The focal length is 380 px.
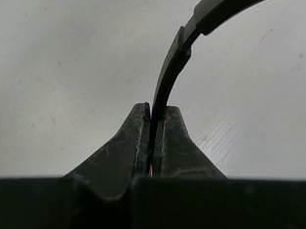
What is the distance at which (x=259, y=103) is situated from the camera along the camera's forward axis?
1.402 feet

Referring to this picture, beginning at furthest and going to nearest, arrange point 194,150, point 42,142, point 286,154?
point 286,154
point 42,142
point 194,150

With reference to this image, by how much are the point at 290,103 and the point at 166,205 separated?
1.422 feet

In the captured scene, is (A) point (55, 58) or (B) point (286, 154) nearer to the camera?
(A) point (55, 58)

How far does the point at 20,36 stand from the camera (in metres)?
0.374

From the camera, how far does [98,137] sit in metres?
0.380

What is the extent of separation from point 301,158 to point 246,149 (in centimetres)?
6.9

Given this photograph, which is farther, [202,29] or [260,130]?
[260,130]

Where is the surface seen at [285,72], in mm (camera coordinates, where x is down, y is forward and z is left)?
(-49, 440, -156)

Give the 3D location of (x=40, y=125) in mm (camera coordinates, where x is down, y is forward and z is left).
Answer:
(9, 369, 105)

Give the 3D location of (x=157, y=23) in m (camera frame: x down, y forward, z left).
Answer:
(-0.100, 0.410, -0.005)

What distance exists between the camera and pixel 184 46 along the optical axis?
119 mm

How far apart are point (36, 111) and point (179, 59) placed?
276 mm

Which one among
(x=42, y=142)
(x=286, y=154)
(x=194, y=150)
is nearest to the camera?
(x=194, y=150)

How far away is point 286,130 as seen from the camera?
43.1cm

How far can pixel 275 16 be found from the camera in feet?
1.465

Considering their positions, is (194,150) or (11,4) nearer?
(194,150)

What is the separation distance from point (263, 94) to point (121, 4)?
0.616ft

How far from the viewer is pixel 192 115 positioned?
40.6cm

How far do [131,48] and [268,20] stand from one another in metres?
0.172

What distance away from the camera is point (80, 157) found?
374mm

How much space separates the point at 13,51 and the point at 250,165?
269 millimetres

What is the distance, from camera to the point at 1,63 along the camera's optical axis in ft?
1.203
